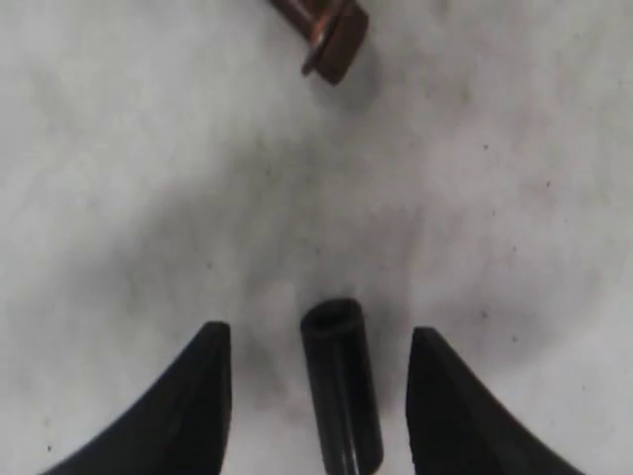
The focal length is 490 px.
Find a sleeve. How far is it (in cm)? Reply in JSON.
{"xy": [340, 387], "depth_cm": 12.2}
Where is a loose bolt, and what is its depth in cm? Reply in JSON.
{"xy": [334, 39], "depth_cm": 10.4}
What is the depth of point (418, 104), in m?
0.122
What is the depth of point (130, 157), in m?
0.115
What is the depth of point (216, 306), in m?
0.127
